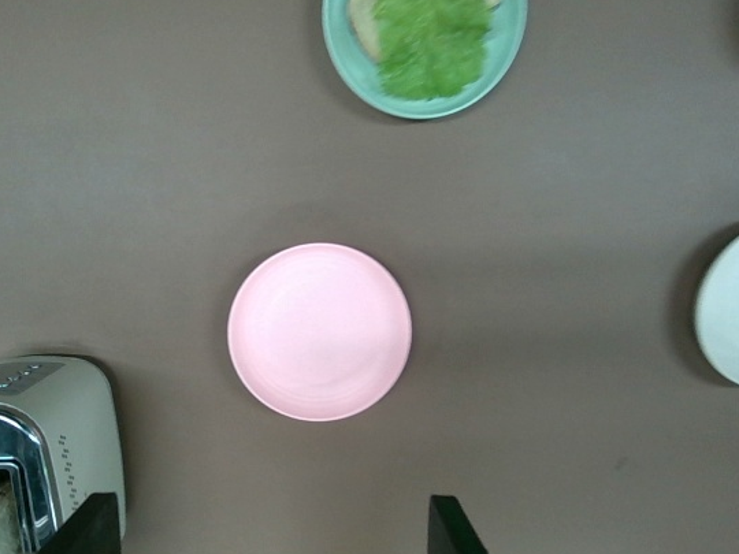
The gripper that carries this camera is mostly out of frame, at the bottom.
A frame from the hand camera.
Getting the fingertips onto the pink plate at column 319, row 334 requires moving 2.4 cm right, 1.6 cm up and 44.0 cm forward.
